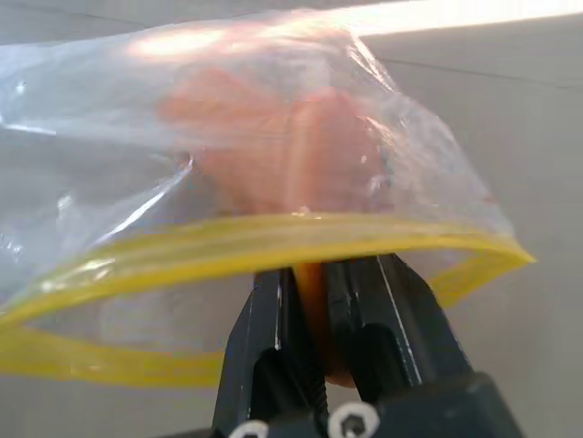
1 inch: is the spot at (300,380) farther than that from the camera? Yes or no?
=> yes
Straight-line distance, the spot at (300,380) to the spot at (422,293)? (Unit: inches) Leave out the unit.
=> 1
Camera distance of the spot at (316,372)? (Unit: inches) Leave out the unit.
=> 3
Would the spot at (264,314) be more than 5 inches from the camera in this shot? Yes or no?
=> no
